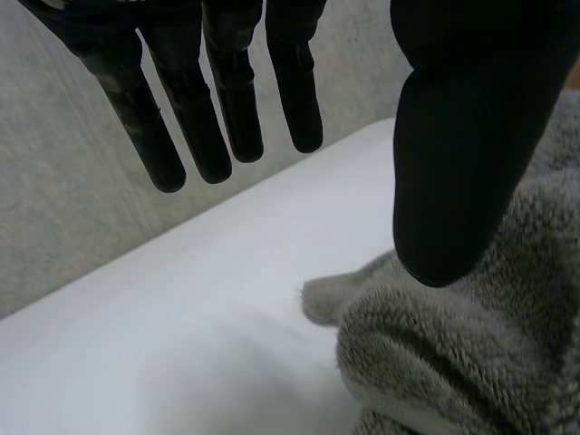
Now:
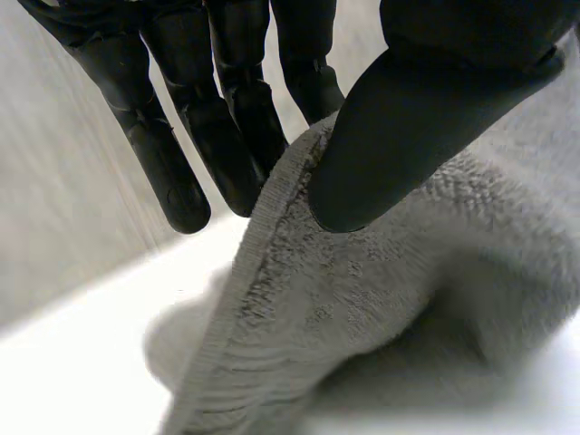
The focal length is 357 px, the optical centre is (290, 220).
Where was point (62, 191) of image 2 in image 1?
[51, 178]
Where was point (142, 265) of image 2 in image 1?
[137, 253]
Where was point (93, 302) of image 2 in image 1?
[85, 293]
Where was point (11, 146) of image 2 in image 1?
out of view
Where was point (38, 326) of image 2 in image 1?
[30, 318]
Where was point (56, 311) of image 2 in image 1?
[49, 301]
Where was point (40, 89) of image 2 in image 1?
[22, 69]
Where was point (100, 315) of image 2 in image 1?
[90, 310]
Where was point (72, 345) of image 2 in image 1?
[59, 343]
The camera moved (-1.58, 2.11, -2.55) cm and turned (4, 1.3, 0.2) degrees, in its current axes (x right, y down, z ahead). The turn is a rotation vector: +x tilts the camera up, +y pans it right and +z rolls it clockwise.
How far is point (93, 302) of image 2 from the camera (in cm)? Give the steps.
In image 1: (85, 293)
Lens distortion: small
Corrected for the turn = (85, 293) rotated by (-4, -1.3, -0.2) degrees = (71, 321)
Shift in x = 71 − 93 = -22 px
Pixels from centre = 71 − 290 = -219 px
Depth = (focal length × move right − pixels from centre × move ahead) ÷ shift = (357 × (-1.58) − (-219) × (-2.55)) ÷ (-22) = (-564.06 − 558.45) ÷ (-22) = -1122.51 ÷ (-22) = 51.0 cm
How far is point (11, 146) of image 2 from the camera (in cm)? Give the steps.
In image 1: out of view, so can't triangulate
Depth ≈ 52.5 cm
